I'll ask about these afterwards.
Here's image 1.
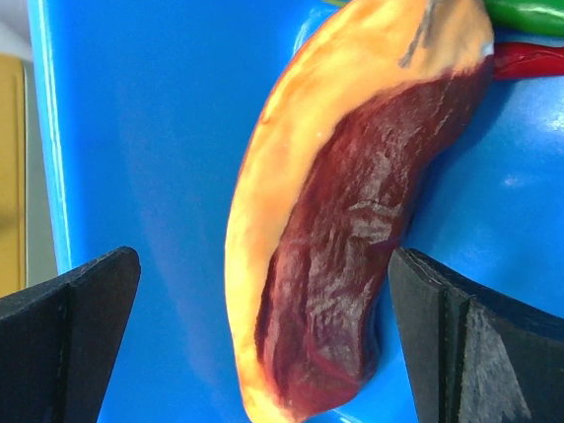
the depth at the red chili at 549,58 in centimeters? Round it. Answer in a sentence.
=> Seen from the camera, the red chili at 549,58 lies at a depth of 15 cm.
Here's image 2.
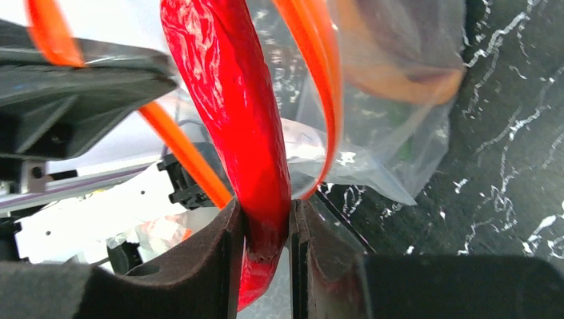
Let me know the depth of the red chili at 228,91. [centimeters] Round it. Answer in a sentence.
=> In this image, the depth of the red chili at 228,91 is roughly 10 cm.
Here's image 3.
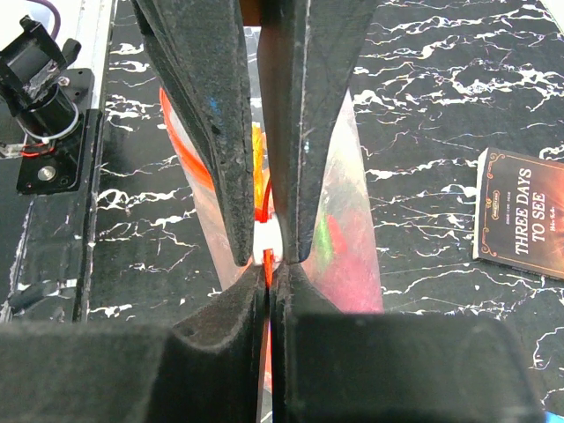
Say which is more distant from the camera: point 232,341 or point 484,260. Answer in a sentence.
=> Given point 232,341 and point 484,260, the farther one from the lens is point 484,260.
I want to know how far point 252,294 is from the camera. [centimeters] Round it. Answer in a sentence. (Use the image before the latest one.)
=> The estimated depth of point 252,294 from the camera is 15 cm.
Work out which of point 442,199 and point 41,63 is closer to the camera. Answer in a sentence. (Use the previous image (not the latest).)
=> Of point 442,199 and point 41,63, the one in front from the camera's view is point 41,63.
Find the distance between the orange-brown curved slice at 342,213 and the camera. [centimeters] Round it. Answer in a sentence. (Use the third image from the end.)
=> The z-distance from the camera to the orange-brown curved slice at 342,213 is 18 cm.
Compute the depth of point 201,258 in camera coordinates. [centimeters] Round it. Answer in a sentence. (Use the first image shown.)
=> Point 201,258 lies at roughly 23 cm from the camera.
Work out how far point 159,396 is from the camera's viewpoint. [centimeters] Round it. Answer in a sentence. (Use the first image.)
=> Point 159,396 is at a depth of 24 cm.
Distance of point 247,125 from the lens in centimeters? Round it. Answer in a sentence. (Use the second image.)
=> In camera coordinates, point 247,125 has a depth of 11 cm.
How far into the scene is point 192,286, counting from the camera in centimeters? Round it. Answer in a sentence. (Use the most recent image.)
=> From the lens, point 192,286 is about 41 cm away.
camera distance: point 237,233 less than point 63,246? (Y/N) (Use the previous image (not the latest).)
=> Y
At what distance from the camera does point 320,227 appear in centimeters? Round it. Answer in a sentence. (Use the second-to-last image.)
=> Looking through the camera, point 320,227 is about 10 cm away.
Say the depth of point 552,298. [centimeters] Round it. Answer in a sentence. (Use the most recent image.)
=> Point 552,298 has a depth from the camera of 40 cm.
